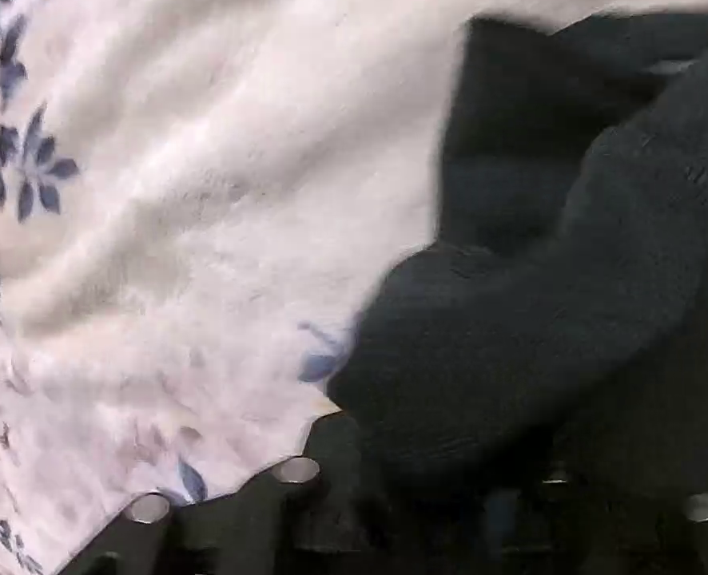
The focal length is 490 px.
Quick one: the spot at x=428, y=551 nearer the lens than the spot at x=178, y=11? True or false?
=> True.
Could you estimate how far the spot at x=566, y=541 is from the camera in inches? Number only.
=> 2.4
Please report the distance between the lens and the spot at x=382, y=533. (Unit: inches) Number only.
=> 3.1
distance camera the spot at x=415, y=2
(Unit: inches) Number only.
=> 4.8
